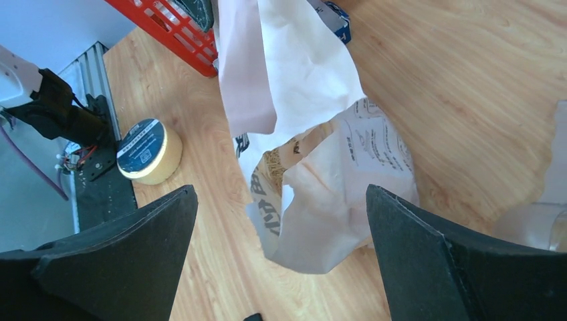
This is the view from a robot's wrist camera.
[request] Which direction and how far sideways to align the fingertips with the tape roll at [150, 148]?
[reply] left: 7.7 inches
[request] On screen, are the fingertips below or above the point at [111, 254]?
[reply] above
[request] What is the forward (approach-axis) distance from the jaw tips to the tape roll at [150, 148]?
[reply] 8.4 inches
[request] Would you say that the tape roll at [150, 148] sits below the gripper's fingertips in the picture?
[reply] no
